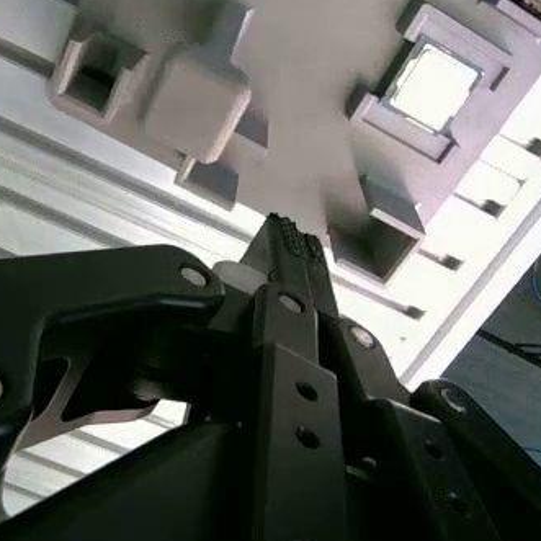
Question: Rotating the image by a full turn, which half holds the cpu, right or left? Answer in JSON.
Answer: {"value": "right"}

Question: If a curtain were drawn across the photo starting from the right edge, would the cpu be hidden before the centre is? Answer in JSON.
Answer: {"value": "yes"}

